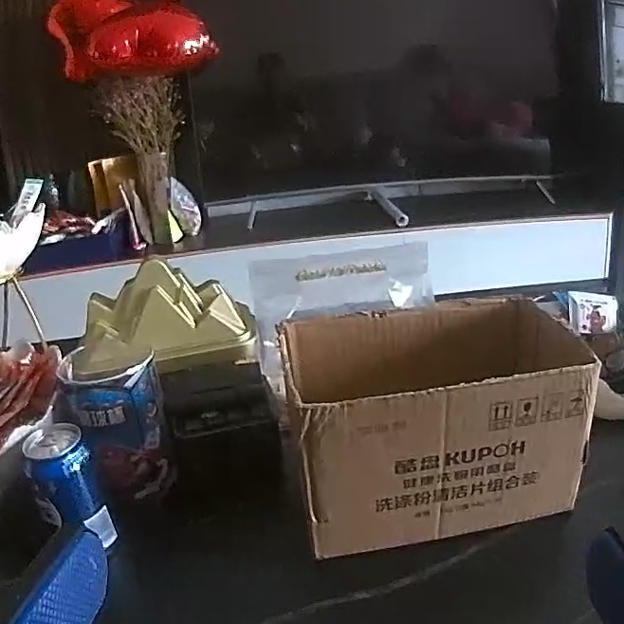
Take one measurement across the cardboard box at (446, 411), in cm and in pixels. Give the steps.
Physical size: about 20.4 cm
Edges: (431, 307), (465, 533)
Size in pixels = sqrt((465 - 431)^2 + (533 - 307)^2) = 229 px
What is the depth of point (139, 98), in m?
1.461
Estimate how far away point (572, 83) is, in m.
1.687
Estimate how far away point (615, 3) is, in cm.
144.7
